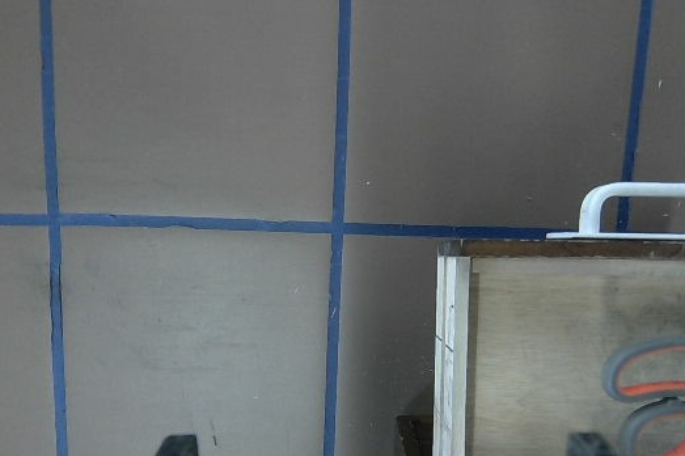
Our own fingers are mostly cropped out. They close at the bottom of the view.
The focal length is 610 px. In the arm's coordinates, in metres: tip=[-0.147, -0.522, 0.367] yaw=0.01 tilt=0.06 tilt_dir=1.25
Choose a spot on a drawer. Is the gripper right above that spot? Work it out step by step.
Drawer: pixel (452, 397)
Where the gripper would land: (353, 272)
Gap right in the picture ≈ 0.058 m
Gap up in the picture ≈ -0.061 m
Picture right, in the arm's axes = (cos(yaw), sin(yaw)) = (cos(0.01), sin(0.01)) = (1.000, 0.010)
Picture up, in the arm's axes = (-sin(yaw), cos(yaw)) = (-0.010, 1.000)
Move = gap right × picture right + gap up × picture up = 0.058 × (1.000, 0.010) + (-0.061) × (-0.010, 1.000) = (0.059, -0.060) m
New position = tip + move = (-0.147, -0.522) + (0.059, -0.060) = (-0.088, -0.582) m
Distance to move = √(0.059² + (-0.060)²) = 0.084 m
Lined up (within 0.02 m)? 0.084 ≥ 0.02, so no
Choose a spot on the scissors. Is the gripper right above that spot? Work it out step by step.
Scissors: pixel (673, 397)
Where the gripper would land: (353, 272)
Gap right in the picture ≈ 0.211 m
Gap up in the picture ≈ -0.071 m
Picture right, in the arm's axes = (cos(yaw), sin(yaw)) = (cos(0.01), sin(0.01)) = (1.000, 0.010)
Picture up, in the arm's axes = (-sin(yaw), cos(yaw)) = (-0.010, 1.000)
Move = gap right × picture right + gap up × picture up = 0.211 × (1.000, 0.010) + (-0.071) × (-0.010, 1.000) = (0.212, -0.069) m
New position = tip + move = (-0.147, -0.522) + (0.212, -0.069) = (0.065, -0.591) m
Distance to move = √(0.212² + (-0.069)²) = 0.223 m
Lined up (within 0.02 m)? 0.223 ≥ 0.02, so no
